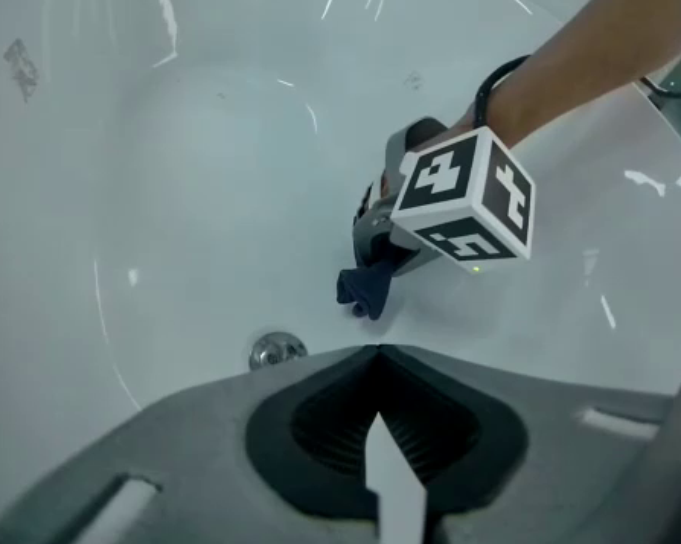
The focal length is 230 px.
Seen from the camera, pixel (409, 183) lies at a depth of 149 millimetres.
Between pixel (296, 145) and pixel (547, 320), the lens is nearest to pixel (547, 320).
Looking through the camera, pixel (438, 278) is about 282 millimetres away.
